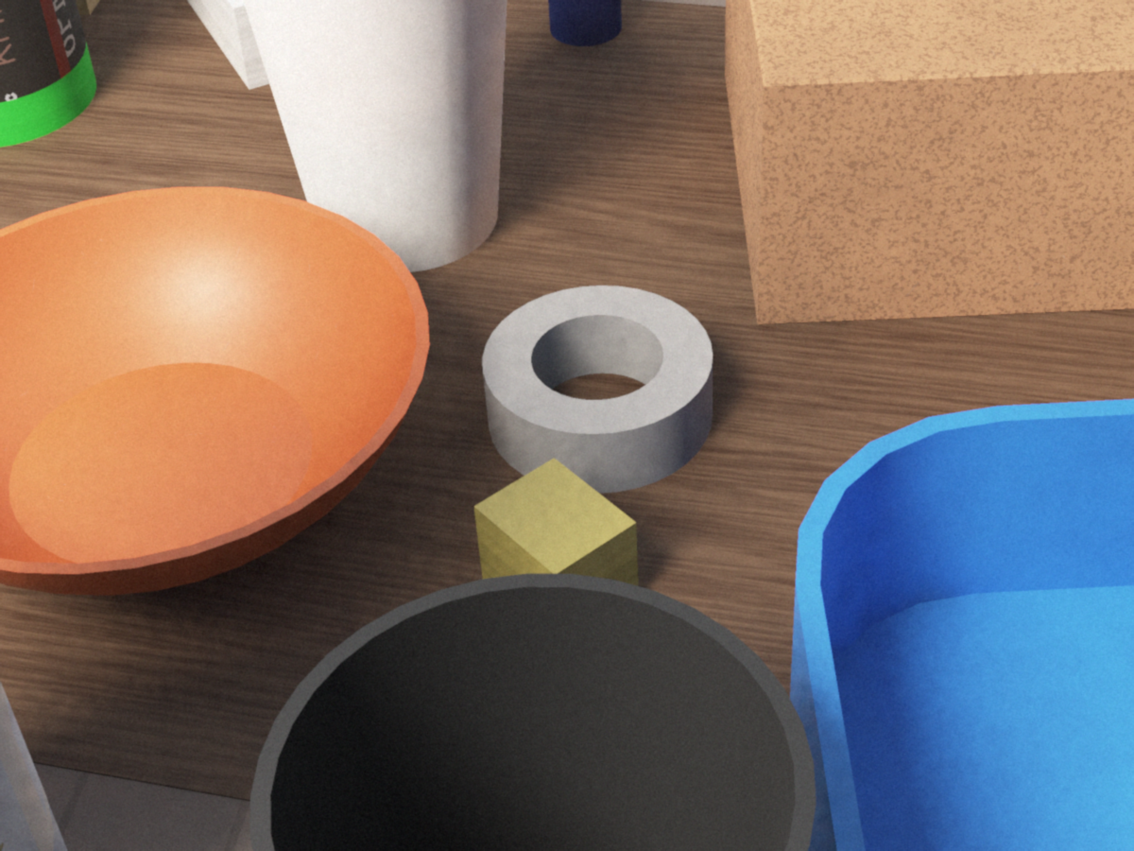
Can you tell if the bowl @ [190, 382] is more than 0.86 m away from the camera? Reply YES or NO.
NO.
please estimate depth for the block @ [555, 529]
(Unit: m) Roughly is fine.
0.39
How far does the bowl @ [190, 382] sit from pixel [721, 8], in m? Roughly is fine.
0.24
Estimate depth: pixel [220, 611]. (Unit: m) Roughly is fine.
0.41
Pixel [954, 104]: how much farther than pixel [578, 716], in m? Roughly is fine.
0.12
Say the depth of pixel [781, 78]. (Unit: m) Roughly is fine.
0.43
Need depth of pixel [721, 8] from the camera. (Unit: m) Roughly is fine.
0.60
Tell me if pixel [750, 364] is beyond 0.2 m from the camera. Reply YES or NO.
YES.
